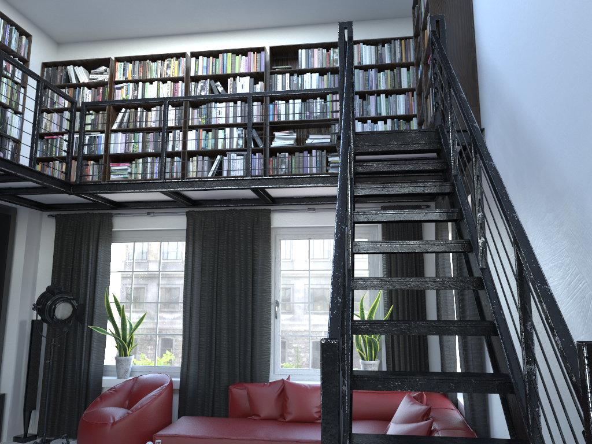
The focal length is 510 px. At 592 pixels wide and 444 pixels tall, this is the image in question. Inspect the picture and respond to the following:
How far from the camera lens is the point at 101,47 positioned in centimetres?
623

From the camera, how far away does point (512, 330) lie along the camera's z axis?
2.76 m

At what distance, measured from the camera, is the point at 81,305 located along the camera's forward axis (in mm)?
4908

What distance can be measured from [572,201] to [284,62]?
4.39m

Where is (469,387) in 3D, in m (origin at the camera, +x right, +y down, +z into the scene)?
(0.59, 0.63, 1.73)

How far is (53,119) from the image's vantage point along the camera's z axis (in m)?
5.84

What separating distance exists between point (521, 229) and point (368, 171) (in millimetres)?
1483

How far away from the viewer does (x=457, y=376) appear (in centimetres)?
176

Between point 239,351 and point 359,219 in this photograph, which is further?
point 239,351

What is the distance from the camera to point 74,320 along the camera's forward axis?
5.52 metres

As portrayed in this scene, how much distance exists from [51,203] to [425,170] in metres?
4.52

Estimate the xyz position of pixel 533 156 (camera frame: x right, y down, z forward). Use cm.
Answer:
(108, -20, 233)

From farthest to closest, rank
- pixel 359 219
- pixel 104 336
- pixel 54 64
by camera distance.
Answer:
pixel 54 64, pixel 104 336, pixel 359 219

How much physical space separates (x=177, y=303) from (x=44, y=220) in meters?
1.85

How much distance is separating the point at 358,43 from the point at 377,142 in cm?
265

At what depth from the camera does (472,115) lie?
7.60 feet

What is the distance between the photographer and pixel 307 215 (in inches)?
216

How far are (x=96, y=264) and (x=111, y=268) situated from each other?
236 millimetres

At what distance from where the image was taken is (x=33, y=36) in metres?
5.84

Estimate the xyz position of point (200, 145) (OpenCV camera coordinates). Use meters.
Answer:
(-1.03, -0.60, 5.53)

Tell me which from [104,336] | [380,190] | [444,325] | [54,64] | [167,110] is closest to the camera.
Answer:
[444,325]

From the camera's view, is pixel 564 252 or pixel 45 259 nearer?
pixel 564 252

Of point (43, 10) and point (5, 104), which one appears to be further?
point (43, 10)
